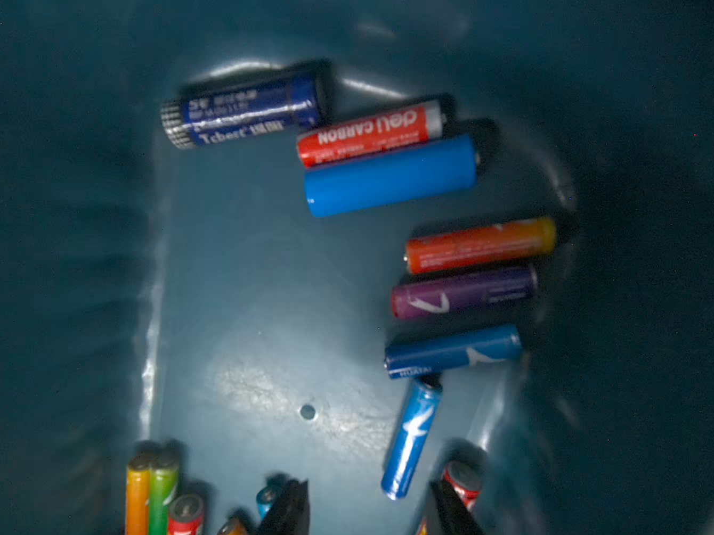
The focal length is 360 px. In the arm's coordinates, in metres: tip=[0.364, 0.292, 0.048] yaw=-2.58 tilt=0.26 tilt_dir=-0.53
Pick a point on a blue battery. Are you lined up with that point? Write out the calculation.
Blue battery: at (410, 436)
Where the gripper would land: (373, 420)
Offset right in the image ≈ 0.013 m
Offset up in the image ≈ -0.001 m
Image right, in the arm's axes = (cos(yaw), sin(yaw)) = (cos(-2.58), sin(-2.58)) = (-0.846, -0.533)
Image up, in the arm's axes = (-sin(yaw), cos(yaw)) = (0.533, -0.846)
Move = offset right · image right + offset up · image up = 0.013 · (-0.846, -0.533) + (-0.001) · (0.533, -0.846) = (-0.012, -0.006) m
Goal = tip + move = (0.364, 0.292) + (-0.012, -0.006) = (0.352, 0.286) m
Length of the move = √((-0.012)² + (-0.006)²) = 0.013 m
Lined up (within 0.02 m)? 0.013 < 0.02, so yes
